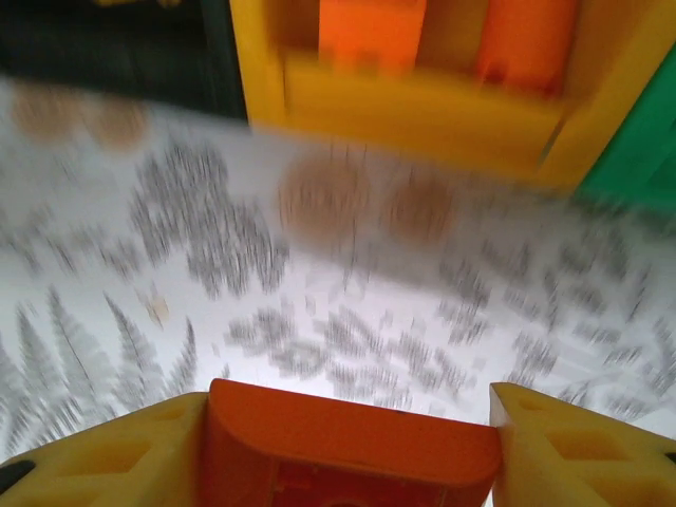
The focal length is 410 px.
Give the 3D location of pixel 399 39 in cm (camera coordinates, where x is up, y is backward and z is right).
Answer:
(6.5, -12.4, 1.8)

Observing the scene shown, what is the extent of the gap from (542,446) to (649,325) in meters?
0.14

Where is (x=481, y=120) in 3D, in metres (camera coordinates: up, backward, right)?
(0.042, -0.131, 0.045)

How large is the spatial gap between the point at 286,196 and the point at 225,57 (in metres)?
0.07

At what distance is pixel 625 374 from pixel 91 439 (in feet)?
0.61

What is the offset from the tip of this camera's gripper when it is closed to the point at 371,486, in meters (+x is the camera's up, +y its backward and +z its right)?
(-0.007, 0.018, 0.004)

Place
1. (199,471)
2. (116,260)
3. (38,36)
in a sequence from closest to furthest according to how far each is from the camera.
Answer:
(199,471)
(38,36)
(116,260)

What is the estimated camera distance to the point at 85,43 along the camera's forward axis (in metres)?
0.15

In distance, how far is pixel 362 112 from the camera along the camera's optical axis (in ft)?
0.46

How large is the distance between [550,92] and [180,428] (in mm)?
150

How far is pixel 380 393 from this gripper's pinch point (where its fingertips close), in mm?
91

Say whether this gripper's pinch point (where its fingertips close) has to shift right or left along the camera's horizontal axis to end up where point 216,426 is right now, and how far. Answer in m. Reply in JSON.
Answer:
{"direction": "left", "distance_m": 0.026}

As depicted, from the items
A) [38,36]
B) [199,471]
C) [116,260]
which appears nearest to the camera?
[199,471]

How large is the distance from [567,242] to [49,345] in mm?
244

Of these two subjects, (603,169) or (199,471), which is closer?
(199,471)

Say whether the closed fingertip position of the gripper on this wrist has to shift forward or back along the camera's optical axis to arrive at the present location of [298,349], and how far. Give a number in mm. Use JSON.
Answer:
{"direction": "forward", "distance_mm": 91}

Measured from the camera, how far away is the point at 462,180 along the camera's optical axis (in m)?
0.17

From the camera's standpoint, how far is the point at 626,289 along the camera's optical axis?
166 mm

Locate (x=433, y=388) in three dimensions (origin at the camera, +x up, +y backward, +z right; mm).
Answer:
(-58, -176, 40)

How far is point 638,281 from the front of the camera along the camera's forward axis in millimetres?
166

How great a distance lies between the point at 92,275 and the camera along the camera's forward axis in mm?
198

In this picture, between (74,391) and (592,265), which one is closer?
(592,265)

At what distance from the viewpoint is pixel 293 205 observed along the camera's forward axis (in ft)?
0.61

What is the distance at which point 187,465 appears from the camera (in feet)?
0.24

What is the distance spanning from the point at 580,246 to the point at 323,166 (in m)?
0.11

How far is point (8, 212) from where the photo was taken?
0.20 meters
